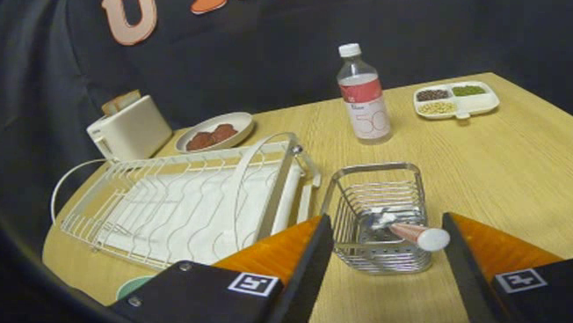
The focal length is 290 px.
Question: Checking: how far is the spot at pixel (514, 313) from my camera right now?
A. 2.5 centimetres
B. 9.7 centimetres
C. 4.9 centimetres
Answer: C

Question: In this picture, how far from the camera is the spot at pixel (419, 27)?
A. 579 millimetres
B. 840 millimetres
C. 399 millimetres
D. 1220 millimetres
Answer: A

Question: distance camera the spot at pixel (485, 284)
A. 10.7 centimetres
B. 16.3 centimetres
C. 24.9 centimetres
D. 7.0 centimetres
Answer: D

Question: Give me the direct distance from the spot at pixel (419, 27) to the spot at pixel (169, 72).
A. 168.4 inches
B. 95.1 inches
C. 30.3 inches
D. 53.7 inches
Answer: C

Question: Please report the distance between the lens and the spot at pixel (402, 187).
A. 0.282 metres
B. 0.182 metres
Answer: A

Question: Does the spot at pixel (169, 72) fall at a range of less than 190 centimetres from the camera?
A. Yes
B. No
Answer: A

